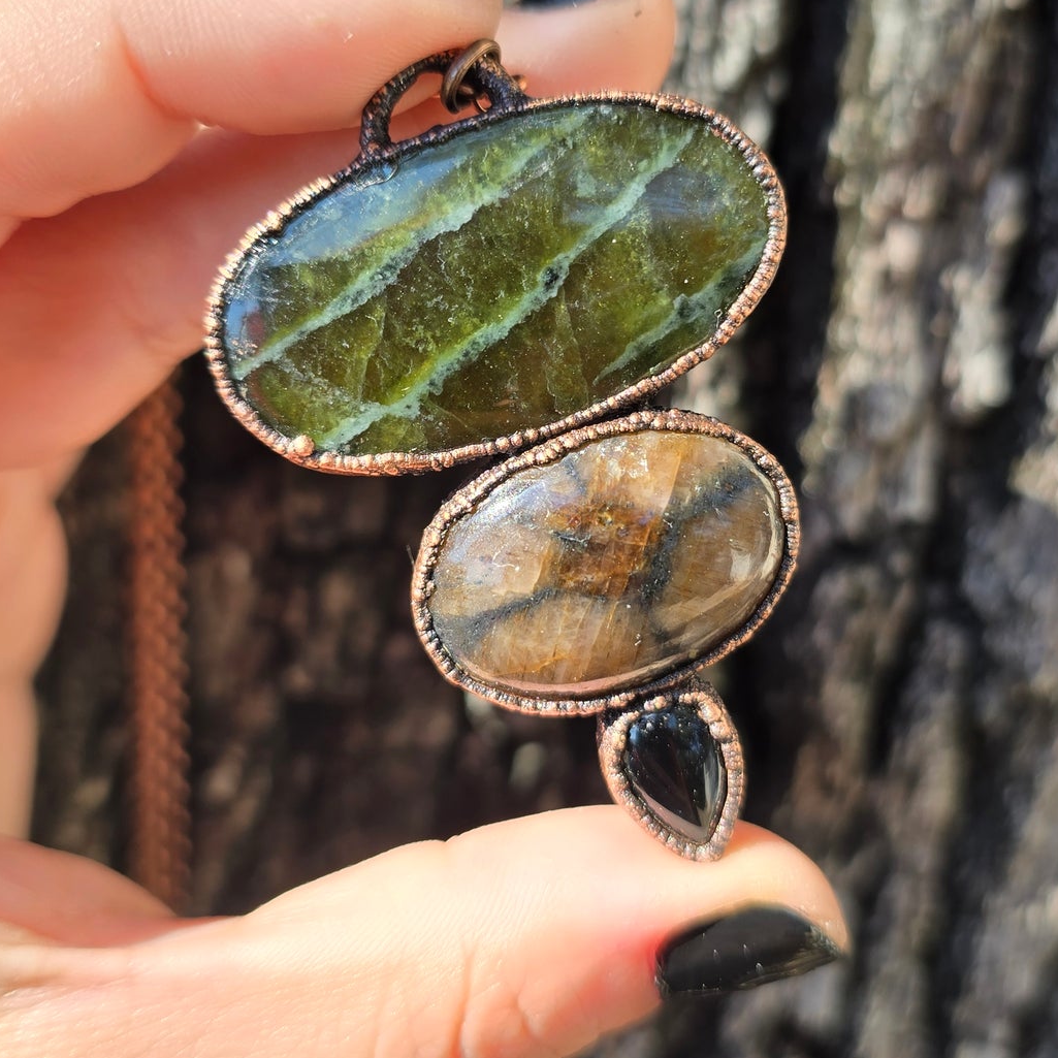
Input: Report the longest visible dimension of the green oval stone located at x=495, y=279. Answer in centimetres.
Output: The estimated length of the green oval stone located at x=495, y=279 is 4.5 centimeters.
Input: What width must the gripper clear to close on the black teardrop stone located at x=677, y=769 (centimetres)?
Output: The black teardrop stone located at x=677, y=769 is roughly 0.8 centimeters across.
Input: Estimate which is larger: the tan oval stone located at x=609, y=565 or the pendant located at x=536, y=363.
Output: Comparing the tan oval stone located at x=609, y=565 with the pendant located at x=536, y=363 by longest dimension, the larger is the pendant.
Input: So how long's the copper bezel located at x=517, y=439 (centimetres)?
Output: The length of the copper bezel located at x=517, y=439 is about 4.8 centimeters.
